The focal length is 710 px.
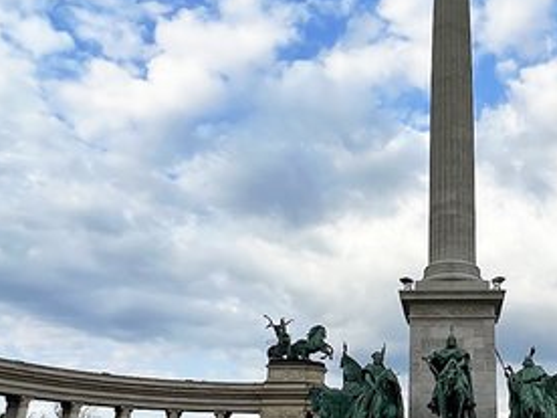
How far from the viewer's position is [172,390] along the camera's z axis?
56845mm

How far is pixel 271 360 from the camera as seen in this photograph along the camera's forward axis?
59.5 m

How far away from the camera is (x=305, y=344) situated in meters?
58.2

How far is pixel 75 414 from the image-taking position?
57.6 m

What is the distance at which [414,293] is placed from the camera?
1142 inches

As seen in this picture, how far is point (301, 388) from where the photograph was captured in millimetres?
56940

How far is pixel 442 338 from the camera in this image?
28.4 m

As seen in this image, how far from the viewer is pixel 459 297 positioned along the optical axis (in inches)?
1124

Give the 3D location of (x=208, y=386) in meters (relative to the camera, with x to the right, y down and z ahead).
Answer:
(-5.09, 14.11, 57.32)

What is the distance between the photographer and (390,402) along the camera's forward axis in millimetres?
28658

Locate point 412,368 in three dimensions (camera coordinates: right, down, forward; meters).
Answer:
(5.49, 6.60, 28.32)

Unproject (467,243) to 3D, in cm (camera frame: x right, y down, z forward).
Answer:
(838, 154, 3064)

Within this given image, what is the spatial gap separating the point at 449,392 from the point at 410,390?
3765 millimetres
